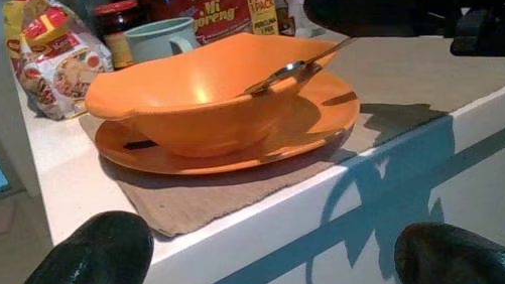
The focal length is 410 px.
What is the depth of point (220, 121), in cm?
25.0
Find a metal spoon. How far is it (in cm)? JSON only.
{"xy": [297, 67], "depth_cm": 21.5}
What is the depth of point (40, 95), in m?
0.483
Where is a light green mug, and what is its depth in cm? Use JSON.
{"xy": [160, 39], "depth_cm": 43.4}
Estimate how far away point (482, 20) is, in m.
0.185
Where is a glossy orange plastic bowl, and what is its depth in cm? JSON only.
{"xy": [203, 76], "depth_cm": 38.5}
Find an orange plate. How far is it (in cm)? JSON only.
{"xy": [324, 111], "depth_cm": 33.7}
